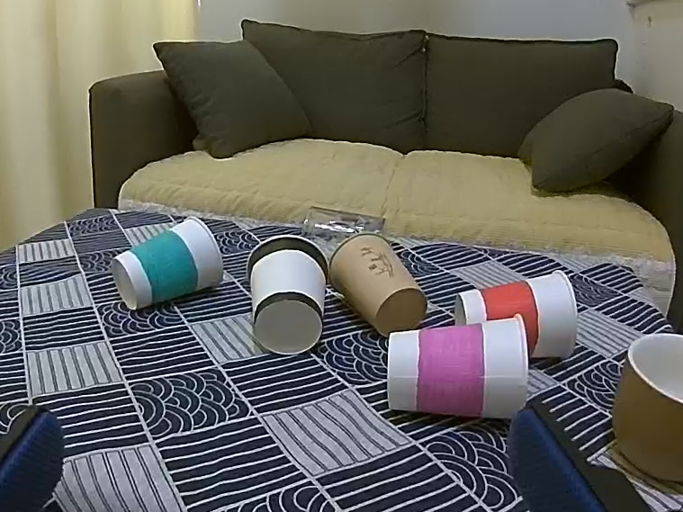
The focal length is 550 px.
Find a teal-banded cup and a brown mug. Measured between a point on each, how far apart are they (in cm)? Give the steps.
Teal-banded cup: at (180, 261), depth ≈ 52.2 cm
Brown mug: at (675, 424), depth ≈ 25.6 cm
Gap in the image plane ≈ 34.4 cm
Depth gap = 52.2 − 25.6 = 26.6 cm
Distance = √(gap in the image plane² + depth gap²) = √(34.4² + 26.6²) = 43.5 cm
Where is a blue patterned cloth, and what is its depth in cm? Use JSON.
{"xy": [235, 489], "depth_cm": 30.2}
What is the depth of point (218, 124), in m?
1.27
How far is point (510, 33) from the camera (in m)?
1.44
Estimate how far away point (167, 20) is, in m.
1.73
